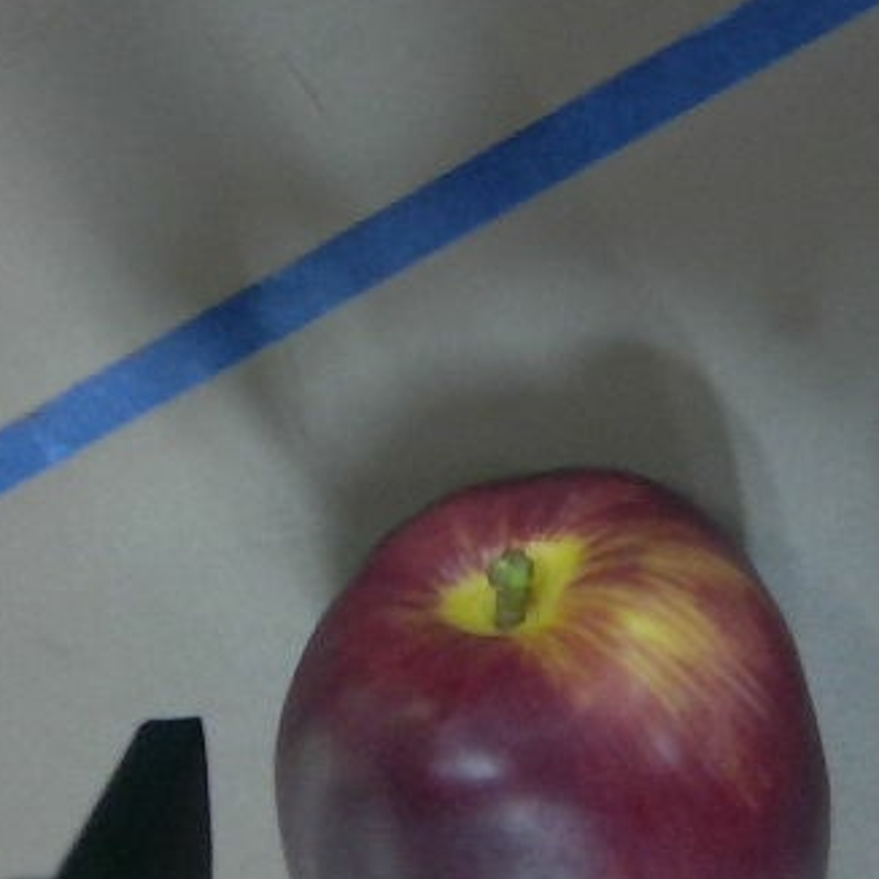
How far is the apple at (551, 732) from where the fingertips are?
0.017 meters
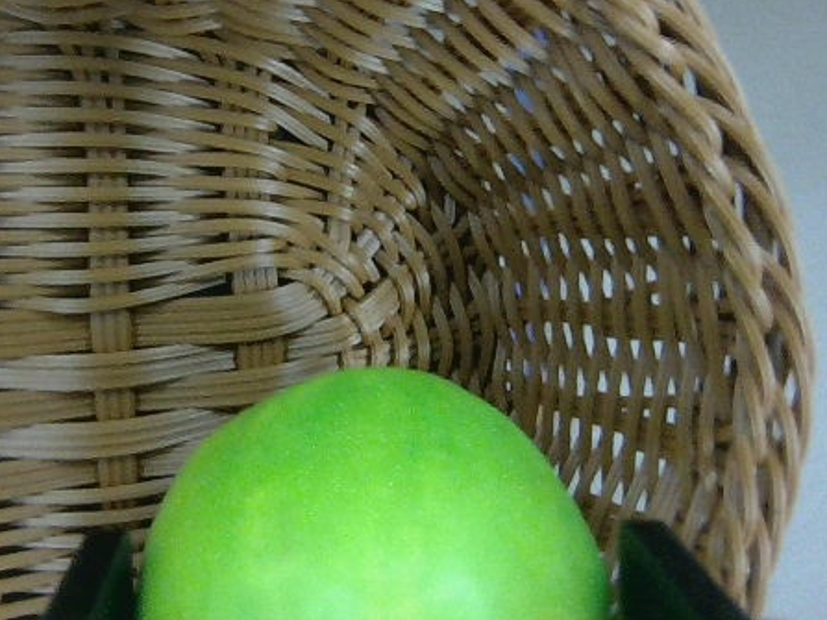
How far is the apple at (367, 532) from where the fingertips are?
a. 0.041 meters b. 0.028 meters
b
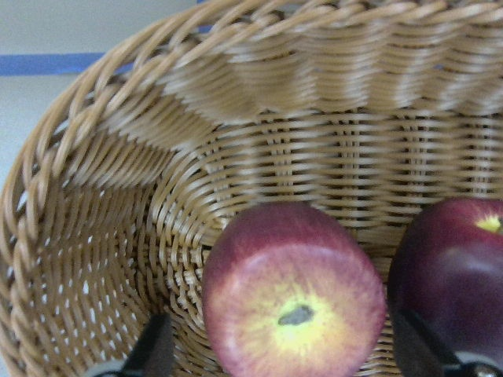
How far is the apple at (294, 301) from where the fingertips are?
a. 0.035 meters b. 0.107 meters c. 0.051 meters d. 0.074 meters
a
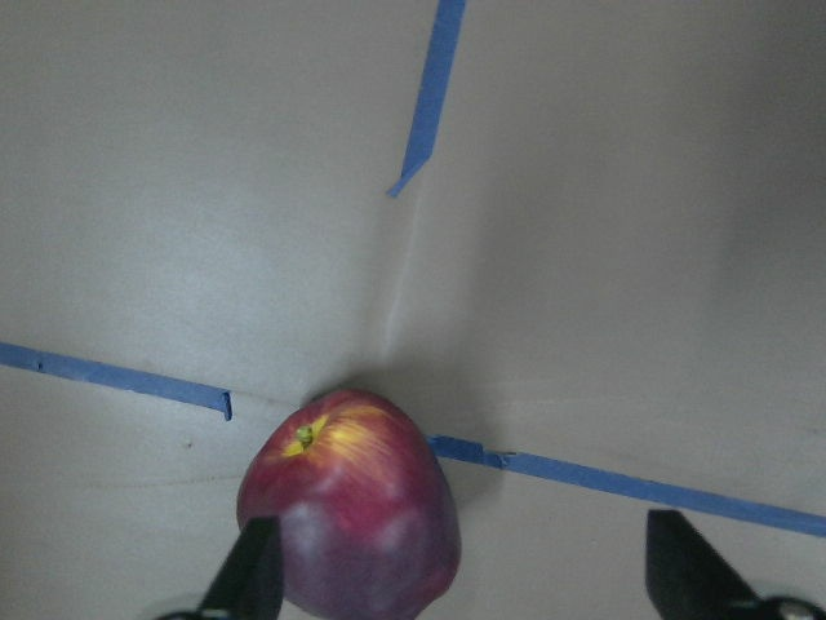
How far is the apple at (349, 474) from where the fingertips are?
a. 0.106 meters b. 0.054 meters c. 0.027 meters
b
